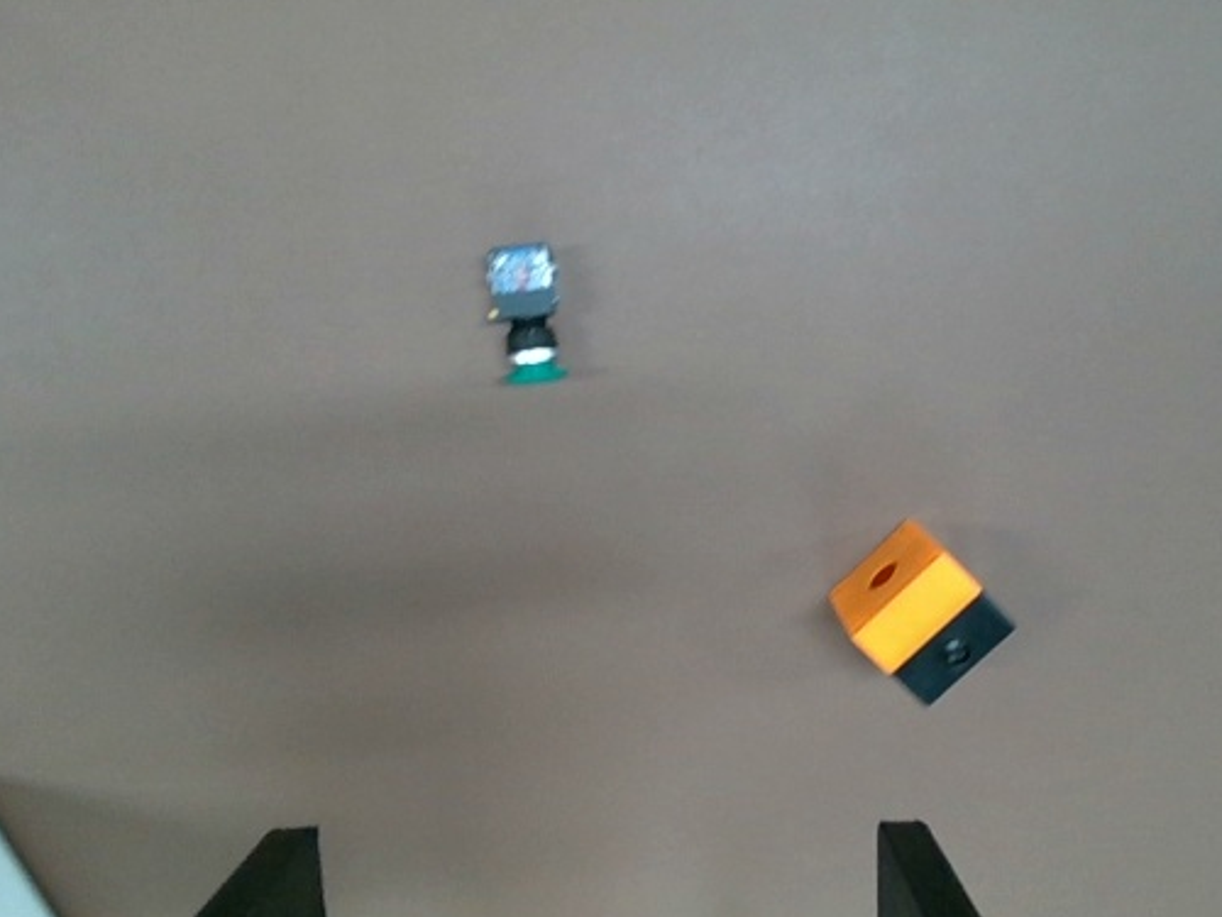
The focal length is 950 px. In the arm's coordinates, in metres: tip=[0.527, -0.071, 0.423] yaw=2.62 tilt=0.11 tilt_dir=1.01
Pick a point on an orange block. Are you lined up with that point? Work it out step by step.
Orange block: at (910, 588)
Going straight down, the gripper lands at: (641, 436)
Error right in the picture ≈ 0.152 m
Error up in the picture ≈ -0.078 m
Picture right, in the arm's axes = (cos(yaw), sin(yaw)) = (cos(2.62), sin(2.62)) = (-0.867, 0.498)
Picture up, in the arm's axes = (-sin(yaw), cos(yaw)) = (-0.498, -0.867)
Move = error right * picture right + error up * picture up = 0.152 * (-0.867, 0.498) + (-0.078) * (-0.498, -0.867) = (-0.093, 0.143) m
Target = tip + move = (0.527, -0.071) + (-0.093, 0.143) = (0.434, 0.072) m
Distance to move = sqrt((-0.093)^2 + 0.143^2) = 0.171 m
Lined up (within 0.02 m)? 0.171 >= 0.02, so no
